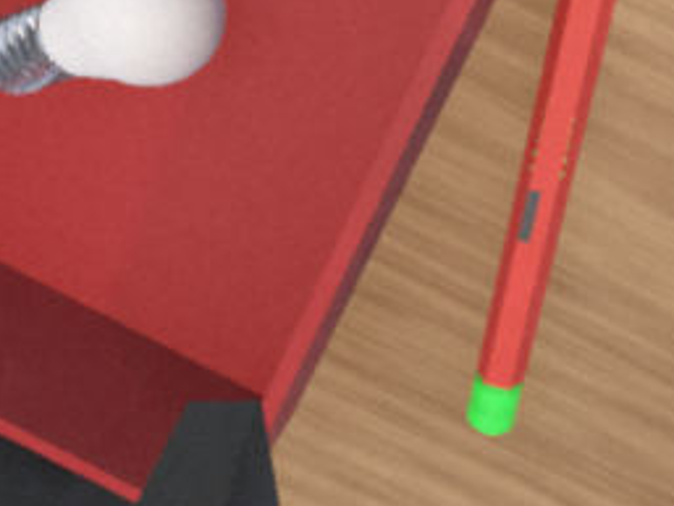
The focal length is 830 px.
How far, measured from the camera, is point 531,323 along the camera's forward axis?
0.158 meters

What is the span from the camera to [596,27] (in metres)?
0.128

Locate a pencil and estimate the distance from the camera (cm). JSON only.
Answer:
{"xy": [552, 148], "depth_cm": 13.9}

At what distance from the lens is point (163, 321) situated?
190 millimetres

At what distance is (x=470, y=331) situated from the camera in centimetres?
17.1

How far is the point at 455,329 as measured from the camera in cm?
17.2

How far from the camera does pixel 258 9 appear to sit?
5.98 inches

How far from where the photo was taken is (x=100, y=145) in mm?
176

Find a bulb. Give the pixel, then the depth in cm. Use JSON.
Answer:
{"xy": [111, 22], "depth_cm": 13.4}
